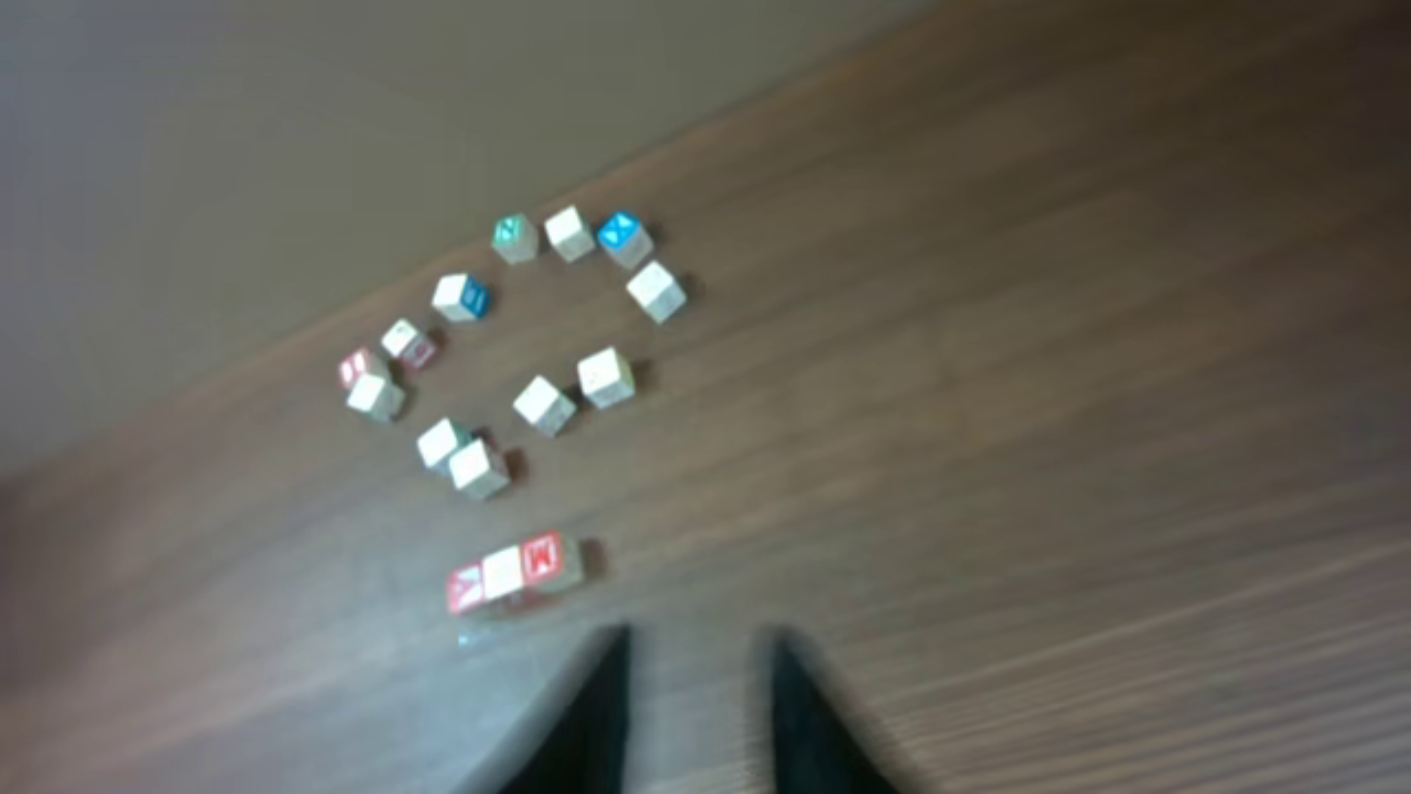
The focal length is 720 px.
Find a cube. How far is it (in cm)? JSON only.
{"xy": [605, 371], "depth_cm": 53.3}
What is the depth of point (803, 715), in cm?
7.0
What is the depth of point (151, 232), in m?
0.620
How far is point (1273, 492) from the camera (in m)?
0.376
